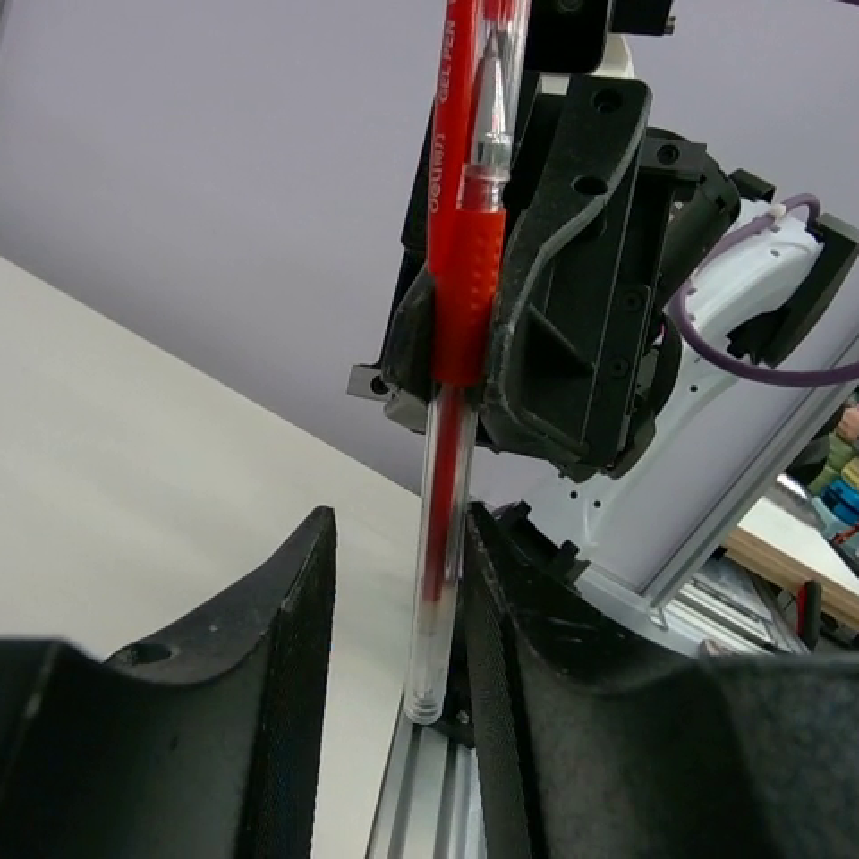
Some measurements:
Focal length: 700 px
Could you estimate how far the red pen @ column 476, row 93 is from the fingertips of the gripper? [centimeters] Leave out the unit.
=> 8.3
